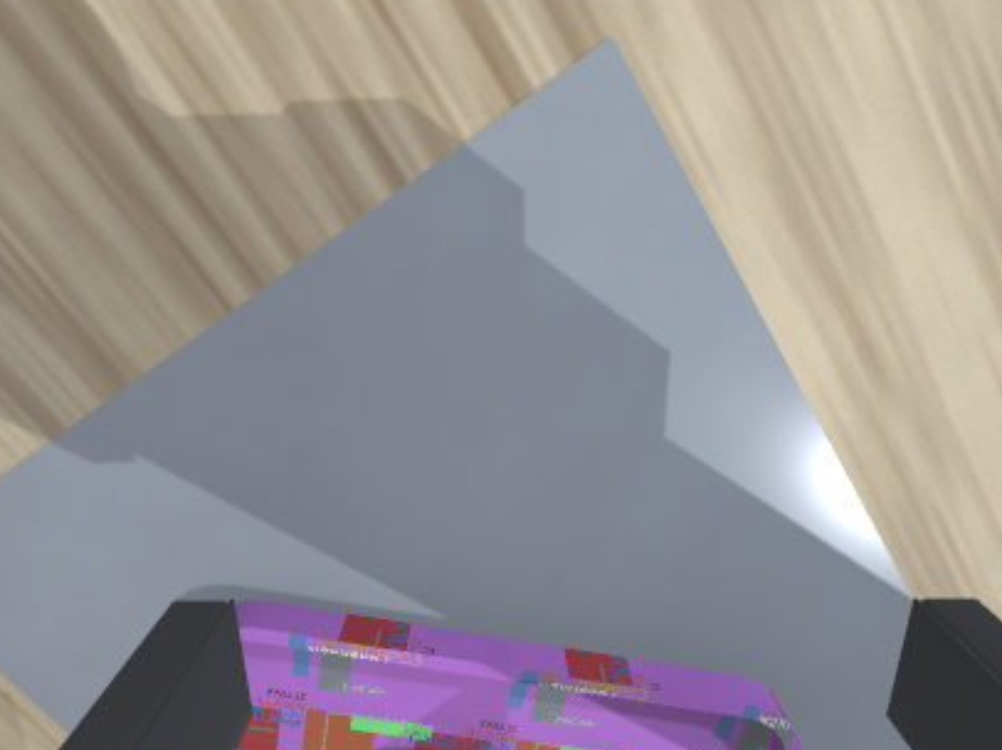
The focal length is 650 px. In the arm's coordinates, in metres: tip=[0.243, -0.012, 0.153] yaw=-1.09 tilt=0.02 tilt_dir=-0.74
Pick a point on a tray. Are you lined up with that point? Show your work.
Tray: at (539, 741)
Going straight down, the gripper lands at: (542, 510)
Error right in the image ≈ 0.000 m
Error up in the image ≈ -0.069 m
Image right, in the arm's axes = (cos(yaw), sin(yaw)) = (cos(-1.09), sin(-1.09)) = (0.462, -0.887)
Image up, in the arm's axes = (-sin(yaw), cos(yaw)) = (0.887, 0.462)
Move = error right · image right + error up · image up = 0.000 · (0.462, -0.887) + (-0.069) · (0.887, 0.462) = (-0.061, -0.032) m
Target = tip + move = (0.243, -0.012) + (-0.061, -0.032) = (0.182, -0.044) m
Distance to move = √((-0.061)² + (-0.032)²) = 0.069 m
Lined up (within 0.02 m)? 0.069 ≥ 0.02, so no
